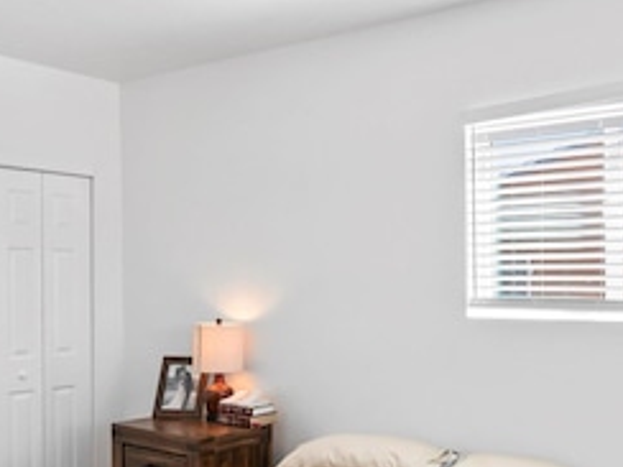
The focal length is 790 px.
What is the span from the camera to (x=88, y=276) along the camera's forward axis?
4.71 metres

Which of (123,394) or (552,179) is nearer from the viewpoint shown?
(552,179)

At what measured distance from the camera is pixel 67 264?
15.2 ft

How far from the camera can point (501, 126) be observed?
3.23 meters

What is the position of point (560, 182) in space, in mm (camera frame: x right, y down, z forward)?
(999, -203, 3061)

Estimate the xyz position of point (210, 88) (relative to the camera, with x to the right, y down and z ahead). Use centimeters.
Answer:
(-51, -77, 437)

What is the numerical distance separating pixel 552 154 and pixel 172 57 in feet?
7.03

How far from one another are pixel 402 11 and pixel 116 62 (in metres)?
1.72

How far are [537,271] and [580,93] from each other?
0.72m

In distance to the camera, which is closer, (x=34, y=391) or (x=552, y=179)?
(x=552, y=179)

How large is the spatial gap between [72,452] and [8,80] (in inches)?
80.9

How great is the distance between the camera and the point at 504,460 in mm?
2887

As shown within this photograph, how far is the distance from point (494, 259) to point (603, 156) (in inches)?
24.4

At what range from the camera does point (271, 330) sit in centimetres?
401

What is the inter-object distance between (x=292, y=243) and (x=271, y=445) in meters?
1.01

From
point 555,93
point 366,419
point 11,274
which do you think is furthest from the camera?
point 11,274

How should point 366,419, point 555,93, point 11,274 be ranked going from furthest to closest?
point 11,274, point 366,419, point 555,93

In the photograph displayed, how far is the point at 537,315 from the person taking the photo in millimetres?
3095

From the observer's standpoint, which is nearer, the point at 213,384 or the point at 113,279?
the point at 213,384

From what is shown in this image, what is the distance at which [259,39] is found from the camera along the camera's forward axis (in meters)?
3.93

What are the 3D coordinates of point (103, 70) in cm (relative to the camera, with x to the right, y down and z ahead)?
(-111, -89, 458)

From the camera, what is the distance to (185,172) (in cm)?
449

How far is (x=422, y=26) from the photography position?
3.48 meters
